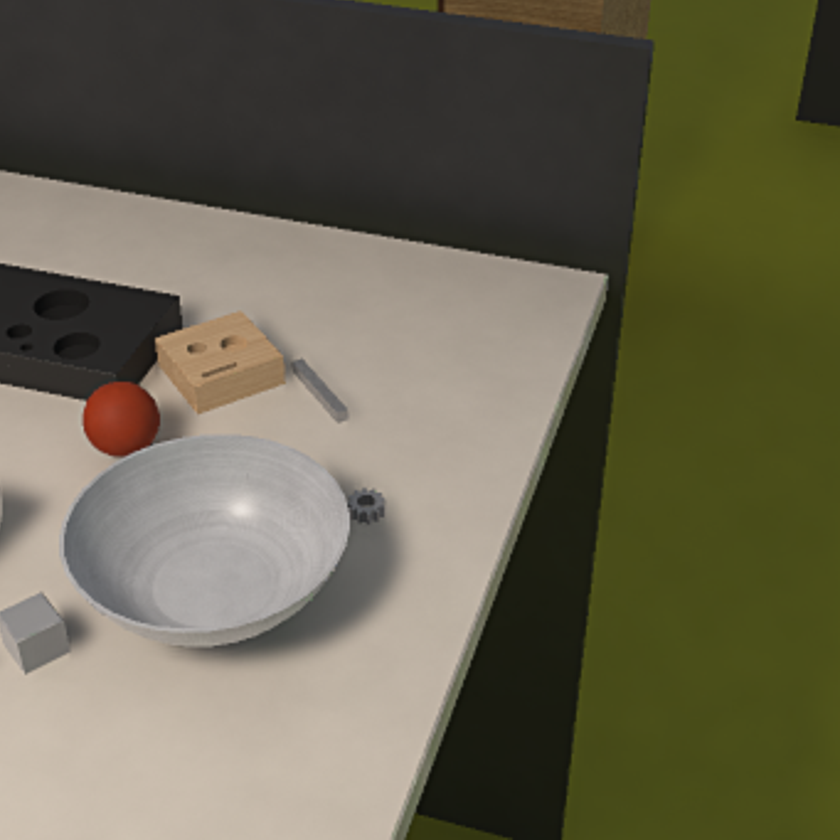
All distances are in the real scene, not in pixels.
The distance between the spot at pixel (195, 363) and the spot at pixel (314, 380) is 94 mm.
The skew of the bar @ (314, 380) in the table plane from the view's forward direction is 31°.
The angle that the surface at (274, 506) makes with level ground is 47°.
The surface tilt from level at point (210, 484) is 52°.
